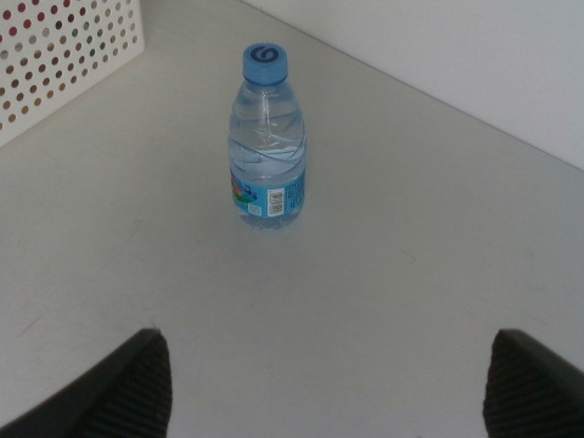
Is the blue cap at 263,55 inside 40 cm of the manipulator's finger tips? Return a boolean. True
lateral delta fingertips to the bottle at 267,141 3.4 cm to the left, roughly.
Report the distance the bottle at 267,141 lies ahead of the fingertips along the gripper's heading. It's 30.2 cm.
